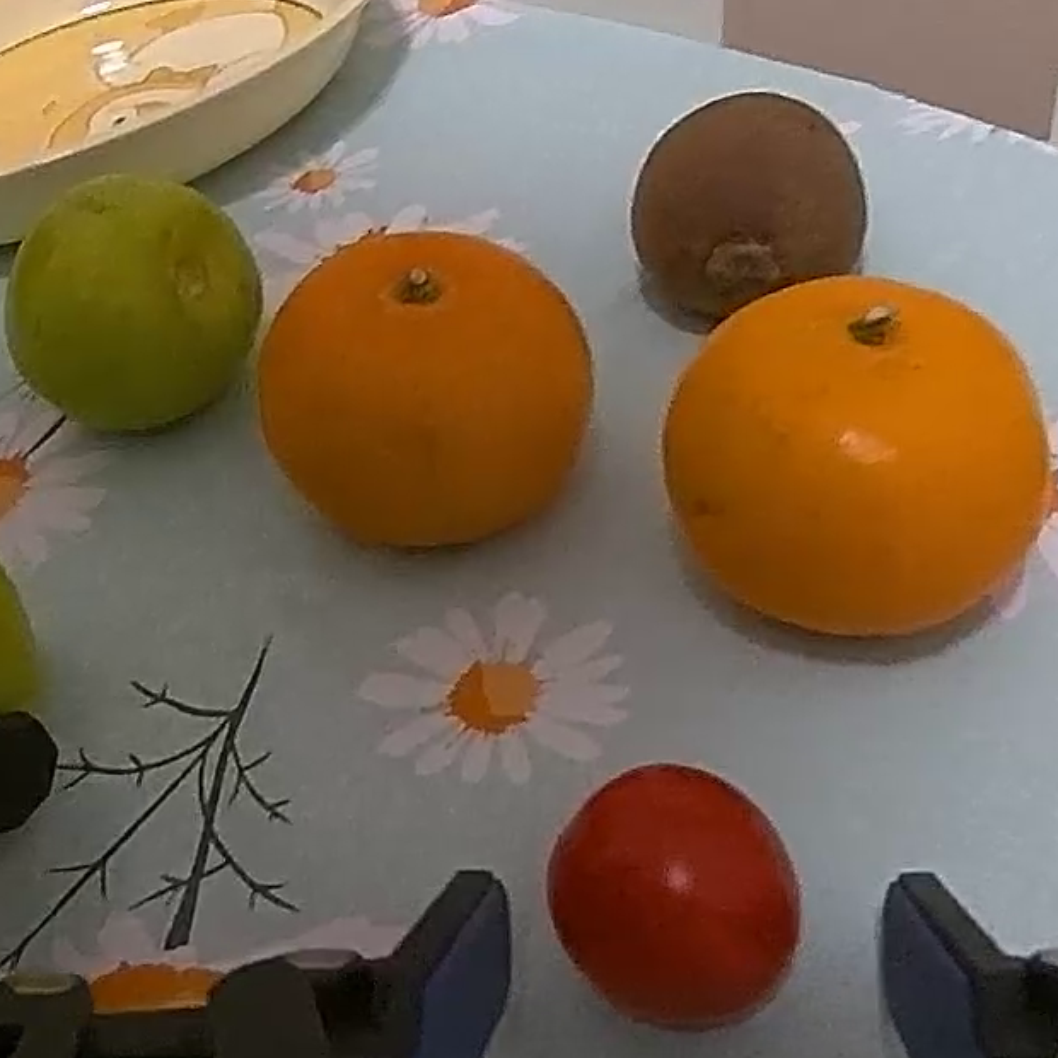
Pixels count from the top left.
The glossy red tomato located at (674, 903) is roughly 33 mm across.
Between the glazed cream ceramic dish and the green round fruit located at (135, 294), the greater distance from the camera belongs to the glazed cream ceramic dish.
